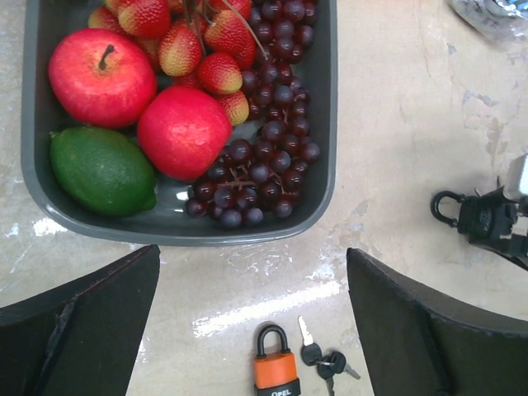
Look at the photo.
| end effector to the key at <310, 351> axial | 3 cm |
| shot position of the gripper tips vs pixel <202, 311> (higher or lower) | higher |
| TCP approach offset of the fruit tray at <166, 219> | 11 cm |
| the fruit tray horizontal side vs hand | left |
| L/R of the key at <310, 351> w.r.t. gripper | right |
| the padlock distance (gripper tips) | 22 cm |
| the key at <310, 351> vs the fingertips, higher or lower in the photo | lower |
